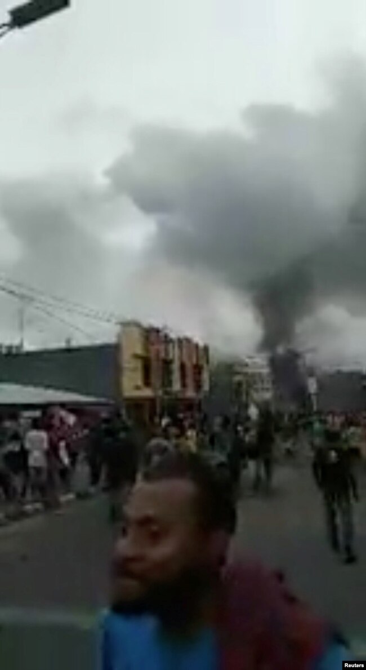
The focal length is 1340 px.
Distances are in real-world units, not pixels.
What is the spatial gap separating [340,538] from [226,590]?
11.8 meters

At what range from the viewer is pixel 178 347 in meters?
75.2

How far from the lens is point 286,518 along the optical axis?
18016mm

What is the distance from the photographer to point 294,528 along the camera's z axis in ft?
52.7

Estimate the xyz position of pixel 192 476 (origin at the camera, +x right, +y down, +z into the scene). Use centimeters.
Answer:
(1, 20, 190)

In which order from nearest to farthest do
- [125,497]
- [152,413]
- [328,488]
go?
[125,497], [328,488], [152,413]

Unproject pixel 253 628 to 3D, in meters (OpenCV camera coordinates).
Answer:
(0.09, 0.39, 1.77)

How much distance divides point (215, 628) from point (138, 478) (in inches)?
14.6

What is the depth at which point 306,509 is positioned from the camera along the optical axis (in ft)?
64.1

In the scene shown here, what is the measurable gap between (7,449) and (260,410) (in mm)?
4405

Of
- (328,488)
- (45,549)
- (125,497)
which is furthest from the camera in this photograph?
(45,549)

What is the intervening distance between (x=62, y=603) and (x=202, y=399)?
64.4 meters

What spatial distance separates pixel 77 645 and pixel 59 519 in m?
15.1

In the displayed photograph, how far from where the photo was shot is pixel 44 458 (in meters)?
21.8

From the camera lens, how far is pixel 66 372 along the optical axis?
203ft

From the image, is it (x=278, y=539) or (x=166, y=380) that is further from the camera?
(x=166, y=380)

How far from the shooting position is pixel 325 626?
1.78 meters

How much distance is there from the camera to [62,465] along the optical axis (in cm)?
2520

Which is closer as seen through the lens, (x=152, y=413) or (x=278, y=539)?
(x=278, y=539)

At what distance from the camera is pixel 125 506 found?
6.68ft

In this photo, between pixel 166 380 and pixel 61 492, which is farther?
pixel 166 380

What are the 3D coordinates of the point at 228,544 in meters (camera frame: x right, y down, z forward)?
(0.07, 0.30, 1.91)

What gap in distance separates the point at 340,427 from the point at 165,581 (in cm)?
1163
